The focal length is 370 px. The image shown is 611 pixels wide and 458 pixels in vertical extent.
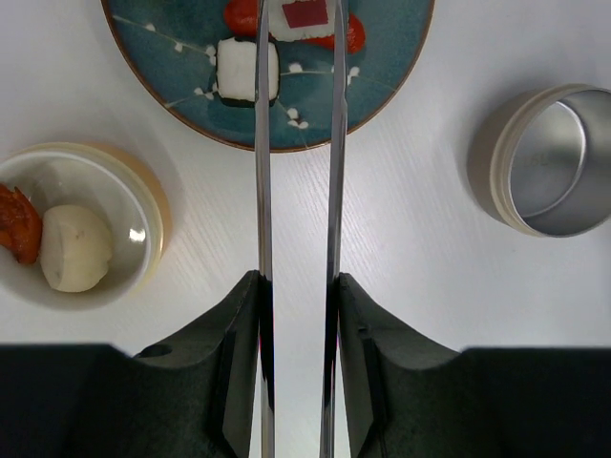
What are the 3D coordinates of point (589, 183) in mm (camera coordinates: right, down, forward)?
(239, -41, 311)

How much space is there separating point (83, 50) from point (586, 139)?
1.311 feet

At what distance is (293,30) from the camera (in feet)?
0.771

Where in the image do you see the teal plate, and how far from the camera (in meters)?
(390, 85), 0.263 meters

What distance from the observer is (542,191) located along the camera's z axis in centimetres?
32.8

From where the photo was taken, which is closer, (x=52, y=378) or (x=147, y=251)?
(x=52, y=378)

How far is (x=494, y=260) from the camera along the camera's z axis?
34.7cm

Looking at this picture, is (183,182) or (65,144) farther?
(183,182)

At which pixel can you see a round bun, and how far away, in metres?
(74,247), 0.233 metres

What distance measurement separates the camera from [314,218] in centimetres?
31.3

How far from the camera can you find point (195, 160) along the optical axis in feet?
0.943

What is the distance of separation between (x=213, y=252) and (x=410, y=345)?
0.828 feet

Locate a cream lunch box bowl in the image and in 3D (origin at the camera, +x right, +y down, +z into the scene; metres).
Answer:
[145, 205], at (-0.106, -0.018, 0.243)

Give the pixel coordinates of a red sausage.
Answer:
[350,35]

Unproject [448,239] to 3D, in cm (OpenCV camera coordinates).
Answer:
(12.7, 0.7, 33.4)

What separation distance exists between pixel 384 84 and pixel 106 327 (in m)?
0.299

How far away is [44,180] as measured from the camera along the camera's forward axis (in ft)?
0.854

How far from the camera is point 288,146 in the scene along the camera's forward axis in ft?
0.869

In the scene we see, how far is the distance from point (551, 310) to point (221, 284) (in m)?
0.326

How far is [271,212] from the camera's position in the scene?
12.05 inches

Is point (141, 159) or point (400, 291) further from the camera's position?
point (400, 291)
